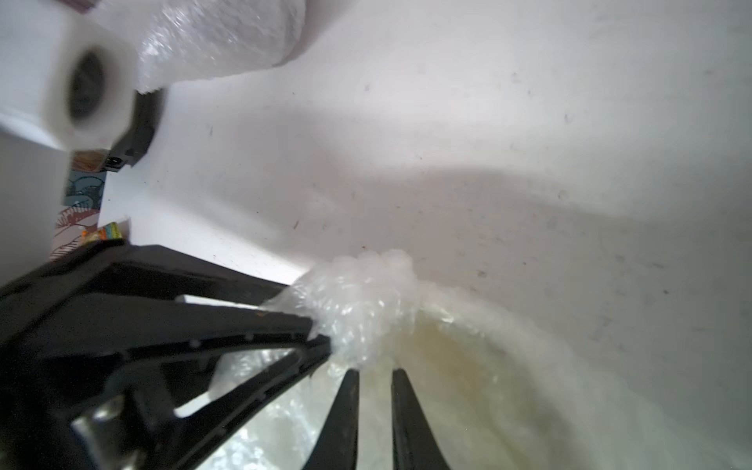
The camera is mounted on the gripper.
forward distance from fingertips along the gripper's pointing direction to the bubble wrap at column 194, row 40 - 139 millimetres
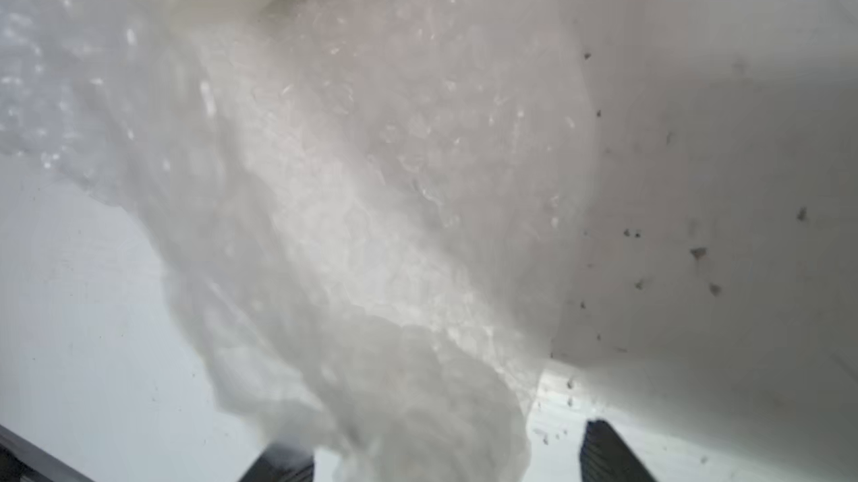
forward distance from fingertips along the gripper's pointing direction to the bubble wrap at column 345, row 152 - 83 millimetres
